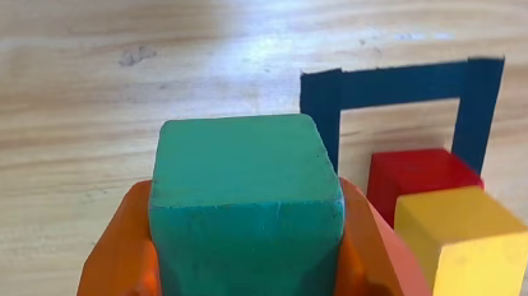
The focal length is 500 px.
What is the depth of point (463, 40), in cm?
23.9
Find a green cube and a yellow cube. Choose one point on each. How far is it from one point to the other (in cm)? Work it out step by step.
Green cube: pixel (245, 209), depth ≈ 10.4 cm
Yellow cube: pixel (464, 248), depth ≈ 19.7 cm
Gap across the image ≈ 9.6 cm
Depth gap = 19.7 - 10.4 = 9.3 cm
Total distance = √(gap across the image² + depth gap²) = √(9.6² + 9.3²) = 13.4 cm
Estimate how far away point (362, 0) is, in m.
0.227
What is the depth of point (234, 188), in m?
0.108
